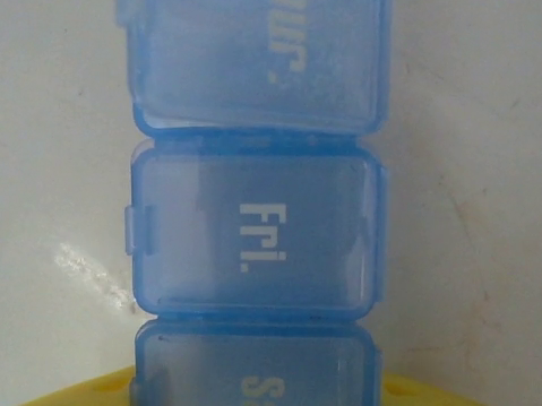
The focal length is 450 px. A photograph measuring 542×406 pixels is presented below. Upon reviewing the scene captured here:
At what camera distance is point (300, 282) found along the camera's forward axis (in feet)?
0.224

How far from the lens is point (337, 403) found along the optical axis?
2.69 inches

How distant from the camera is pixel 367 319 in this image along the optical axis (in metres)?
0.091

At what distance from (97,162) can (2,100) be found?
2.9cm

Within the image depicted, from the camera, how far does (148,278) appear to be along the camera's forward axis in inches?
2.73

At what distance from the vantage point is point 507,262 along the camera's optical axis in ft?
0.283

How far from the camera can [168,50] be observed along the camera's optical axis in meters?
0.068

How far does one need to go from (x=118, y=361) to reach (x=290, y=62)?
0.077m

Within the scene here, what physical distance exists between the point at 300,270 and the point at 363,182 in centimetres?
1.7

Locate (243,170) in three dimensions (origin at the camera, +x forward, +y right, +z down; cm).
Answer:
(6.8, -0.4, -0.5)

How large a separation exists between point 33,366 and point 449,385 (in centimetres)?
9.6

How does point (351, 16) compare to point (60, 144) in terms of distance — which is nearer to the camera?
point (351, 16)

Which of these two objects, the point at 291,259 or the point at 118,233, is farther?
the point at 118,233

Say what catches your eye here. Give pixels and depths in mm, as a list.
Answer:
- translucent blue pill box [256, 231]: 68 mm

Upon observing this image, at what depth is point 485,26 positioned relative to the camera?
0.086m

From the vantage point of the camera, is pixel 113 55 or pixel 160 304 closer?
pixel 160 304

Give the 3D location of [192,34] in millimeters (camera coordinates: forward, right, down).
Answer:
(68, -12, -25)

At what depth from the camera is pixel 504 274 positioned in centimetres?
8.7
